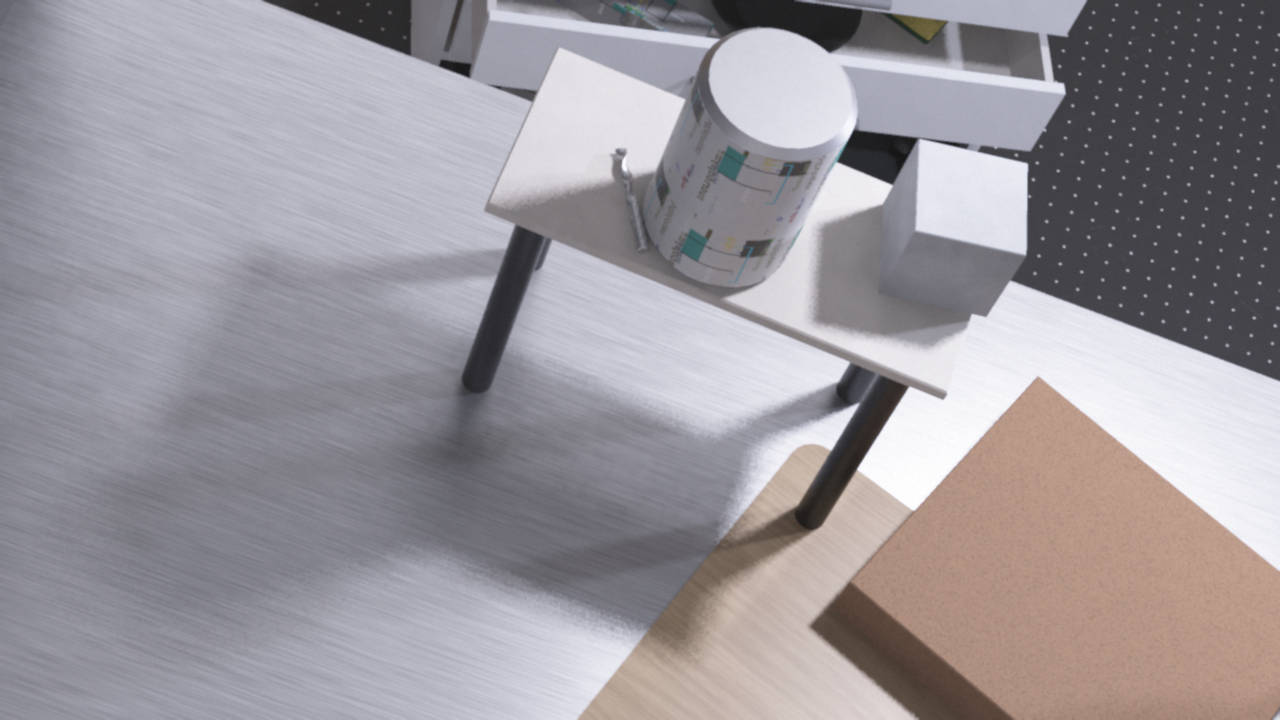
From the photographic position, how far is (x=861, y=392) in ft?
4.618

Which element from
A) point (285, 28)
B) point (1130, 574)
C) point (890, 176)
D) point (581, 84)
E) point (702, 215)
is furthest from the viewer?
point (890, 176)

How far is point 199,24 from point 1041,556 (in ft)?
1.778

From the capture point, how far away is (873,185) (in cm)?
129.2

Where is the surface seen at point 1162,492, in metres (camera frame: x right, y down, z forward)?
(0.279, 0.071, 1.399)

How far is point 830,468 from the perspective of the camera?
1.322 meters

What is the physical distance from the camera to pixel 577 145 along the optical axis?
1261mm

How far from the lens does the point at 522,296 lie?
4.239 feet

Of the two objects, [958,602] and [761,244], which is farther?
[958,602]

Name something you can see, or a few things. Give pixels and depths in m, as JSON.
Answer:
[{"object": "block", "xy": [953, 228], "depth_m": 1.219}]

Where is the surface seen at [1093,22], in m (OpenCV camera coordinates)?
(0.506, -0.377, 2.926)

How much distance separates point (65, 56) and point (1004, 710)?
0.606 m

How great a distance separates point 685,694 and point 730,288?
0.210 metres

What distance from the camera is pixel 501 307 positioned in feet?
4.254

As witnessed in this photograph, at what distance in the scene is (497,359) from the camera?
1.339 meters

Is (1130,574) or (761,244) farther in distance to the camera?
(1130,574)

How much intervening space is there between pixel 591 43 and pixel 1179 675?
1.135 metres

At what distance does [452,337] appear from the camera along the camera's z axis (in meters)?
1.379
